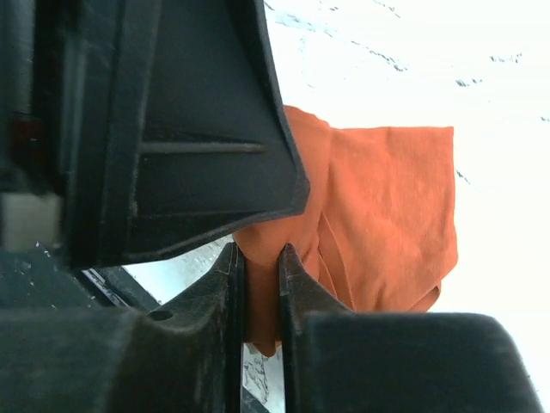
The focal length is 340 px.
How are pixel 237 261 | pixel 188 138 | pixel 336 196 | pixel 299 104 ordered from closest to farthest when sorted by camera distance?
pixel 188 138, pixel 237 261, pixel 336 196, pixel 299 104

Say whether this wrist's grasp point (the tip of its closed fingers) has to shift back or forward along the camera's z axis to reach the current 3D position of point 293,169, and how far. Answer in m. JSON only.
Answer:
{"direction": "back", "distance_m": 0.035}

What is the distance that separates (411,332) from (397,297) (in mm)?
129

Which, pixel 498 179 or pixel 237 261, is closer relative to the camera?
pixel 237 261

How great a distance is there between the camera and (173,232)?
7.8cm

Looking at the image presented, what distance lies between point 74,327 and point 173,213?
5.1 cm

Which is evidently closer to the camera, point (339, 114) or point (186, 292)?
point (186, 292)

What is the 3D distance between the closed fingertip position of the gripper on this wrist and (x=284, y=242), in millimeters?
18

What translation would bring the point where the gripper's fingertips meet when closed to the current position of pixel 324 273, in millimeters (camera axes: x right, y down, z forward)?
(27, 10, 6)

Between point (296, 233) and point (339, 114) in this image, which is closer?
point (296, 233)

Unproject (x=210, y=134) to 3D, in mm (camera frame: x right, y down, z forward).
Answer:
(-17, -19, 84)

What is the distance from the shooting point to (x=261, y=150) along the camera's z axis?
9.9 centimetres

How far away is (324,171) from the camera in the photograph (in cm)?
13.9

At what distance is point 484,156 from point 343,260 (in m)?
0.08

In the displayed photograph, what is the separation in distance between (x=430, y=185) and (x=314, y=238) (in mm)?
59

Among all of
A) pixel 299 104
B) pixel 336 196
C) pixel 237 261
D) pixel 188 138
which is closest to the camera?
pixel 188 138

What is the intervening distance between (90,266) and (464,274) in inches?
6.11

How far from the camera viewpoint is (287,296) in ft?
0.29

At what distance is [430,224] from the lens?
0.15 m

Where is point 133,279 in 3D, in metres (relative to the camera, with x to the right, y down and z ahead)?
(-0.077, 0.037, 0.179)

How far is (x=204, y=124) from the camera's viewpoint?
0.270 feet

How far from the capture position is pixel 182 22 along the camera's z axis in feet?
0.23

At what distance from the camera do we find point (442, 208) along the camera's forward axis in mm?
152

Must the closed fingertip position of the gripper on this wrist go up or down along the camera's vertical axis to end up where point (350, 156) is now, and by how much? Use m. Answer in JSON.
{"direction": "up", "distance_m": 0.043}

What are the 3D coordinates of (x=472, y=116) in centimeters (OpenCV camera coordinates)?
(9.3, -4.4, 15.9)

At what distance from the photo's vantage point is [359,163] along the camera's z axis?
15.4 centimetres
